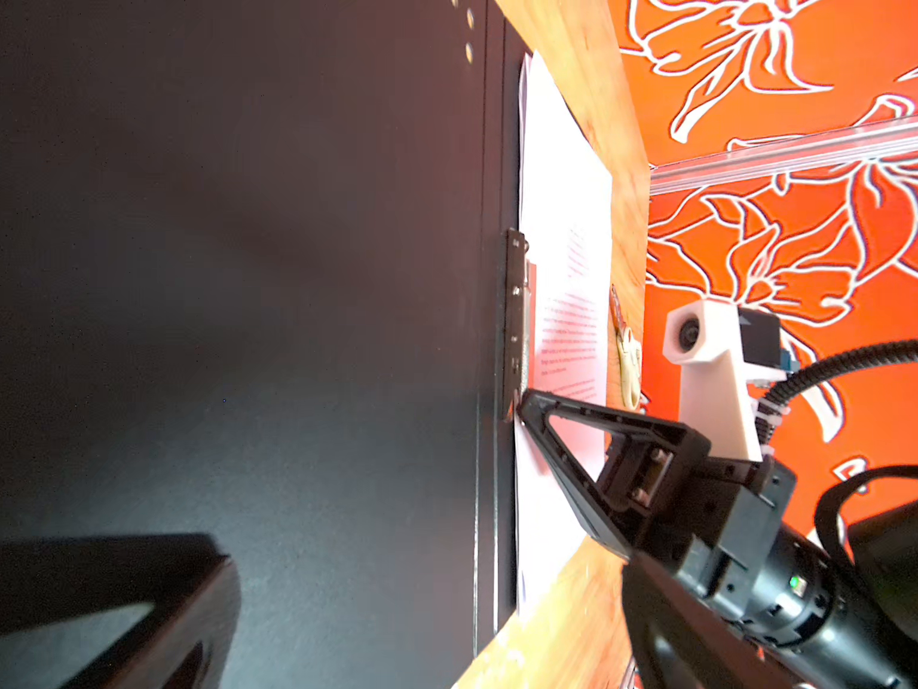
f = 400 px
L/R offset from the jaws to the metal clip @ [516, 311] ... right by 0.056 m
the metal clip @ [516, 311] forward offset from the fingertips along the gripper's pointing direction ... 0.145 m
